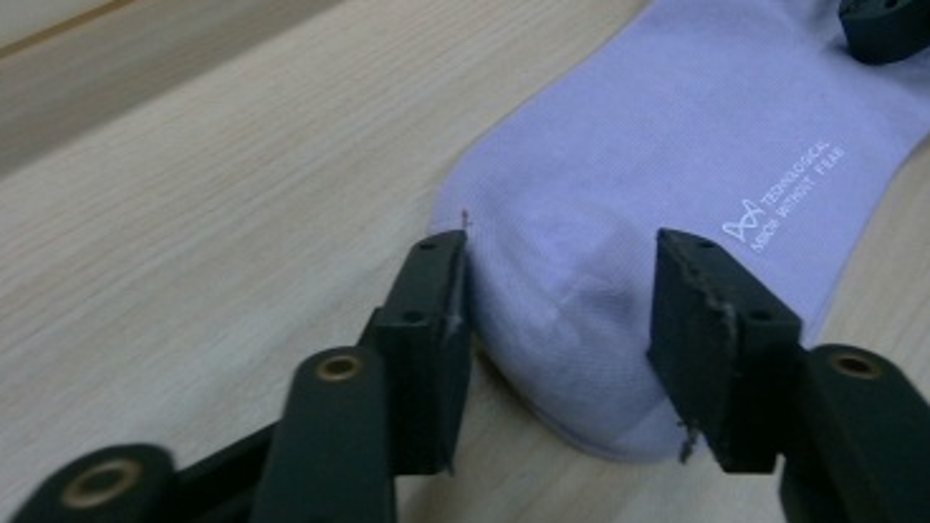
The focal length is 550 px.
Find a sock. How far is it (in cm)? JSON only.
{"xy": [721, 132], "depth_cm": 12.9}
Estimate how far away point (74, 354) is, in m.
0.10
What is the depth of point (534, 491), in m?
0.10
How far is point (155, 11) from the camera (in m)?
0.14
